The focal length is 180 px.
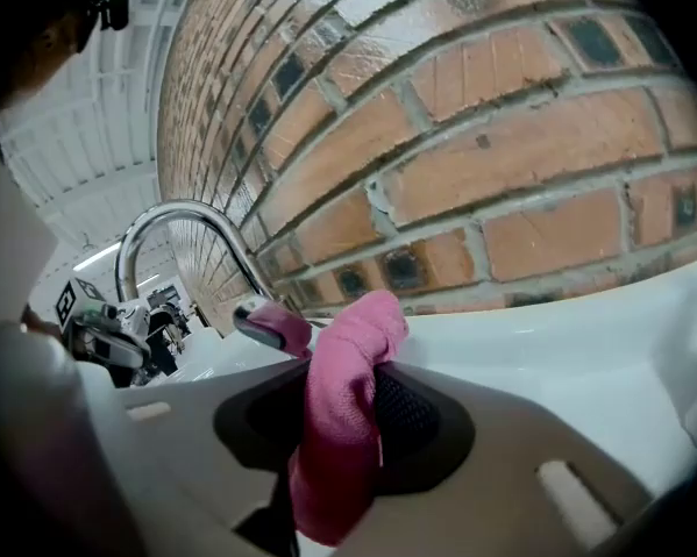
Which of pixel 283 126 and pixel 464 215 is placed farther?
pixel 283 126

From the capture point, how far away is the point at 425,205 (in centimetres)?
12.0

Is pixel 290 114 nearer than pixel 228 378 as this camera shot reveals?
No

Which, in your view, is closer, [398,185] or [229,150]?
[398,185]

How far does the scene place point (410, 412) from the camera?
0.213 ft

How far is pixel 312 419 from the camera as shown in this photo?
0.078 meters

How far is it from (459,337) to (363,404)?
97mm

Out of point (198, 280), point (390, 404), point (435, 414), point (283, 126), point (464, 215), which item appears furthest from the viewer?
point (198, 280)

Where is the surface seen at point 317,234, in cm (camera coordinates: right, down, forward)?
(-3.6, -5.0, 19.5)

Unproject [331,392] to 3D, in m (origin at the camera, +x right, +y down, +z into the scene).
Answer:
(-0.009, 0.057, 0.080)

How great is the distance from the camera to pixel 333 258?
198mm

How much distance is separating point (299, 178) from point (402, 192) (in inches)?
4.50

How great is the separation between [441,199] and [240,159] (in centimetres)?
28.8

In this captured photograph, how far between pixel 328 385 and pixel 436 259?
118 millimetres

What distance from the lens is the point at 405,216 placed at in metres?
0.133

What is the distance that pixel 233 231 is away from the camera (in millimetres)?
163

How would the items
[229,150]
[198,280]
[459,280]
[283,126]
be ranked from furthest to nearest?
1. [198,280]
2. [229,150]
3. [283,126]
4. [459,280]

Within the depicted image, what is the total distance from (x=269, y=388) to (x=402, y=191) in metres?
0.149

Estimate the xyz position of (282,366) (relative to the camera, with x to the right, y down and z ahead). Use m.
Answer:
(-0.034, 0.045, 0.081)

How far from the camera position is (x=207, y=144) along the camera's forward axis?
0.259 metres

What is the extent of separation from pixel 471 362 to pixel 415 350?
5.0cm

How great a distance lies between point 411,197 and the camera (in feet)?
0.404

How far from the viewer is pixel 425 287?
14.9 cm
